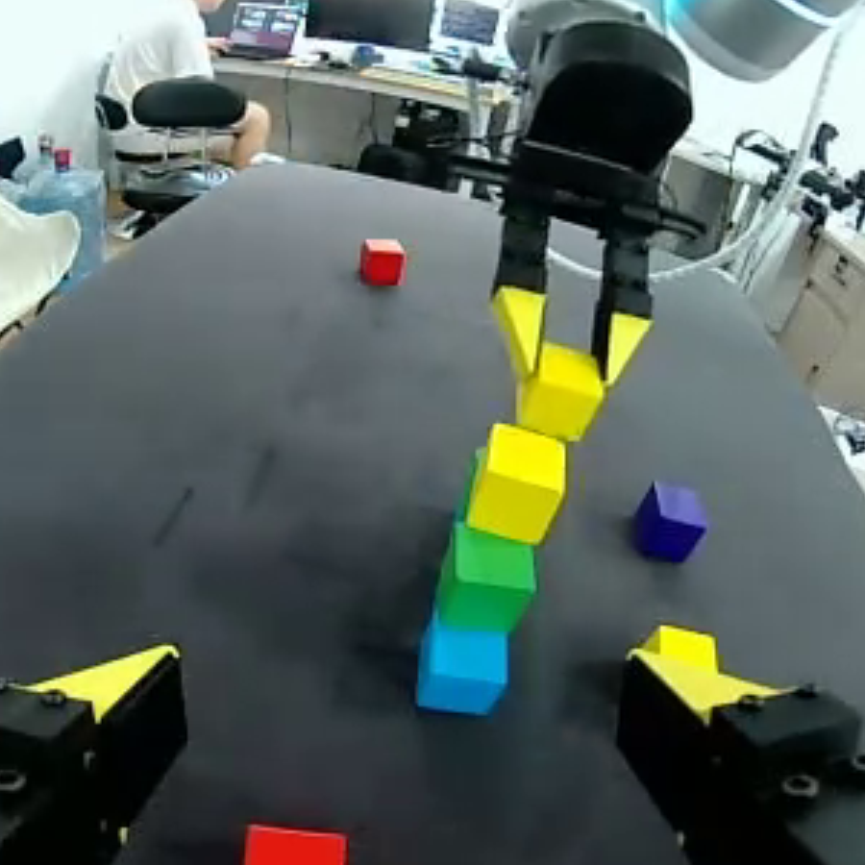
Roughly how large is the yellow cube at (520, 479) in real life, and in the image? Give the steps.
Actual size ≈ 4.0 cm
Edges: (505, 534), (534, 435)
Size in pixels = sqrt((534 - 505)^2 + (534 - 435)^2) = 103 px
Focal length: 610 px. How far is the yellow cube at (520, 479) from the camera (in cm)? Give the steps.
Distance from the camera = focal length * actual size / size in pixels = 610 * 4.0 / 103 = 23.7 cm
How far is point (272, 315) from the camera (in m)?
0.450
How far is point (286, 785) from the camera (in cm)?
19.8
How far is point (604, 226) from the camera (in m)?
0.282
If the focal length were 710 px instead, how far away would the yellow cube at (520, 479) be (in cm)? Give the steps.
Distance from the camera = focal length * actual size / size in pixels = 710 * 4.0 / 103 = 27.6 cm
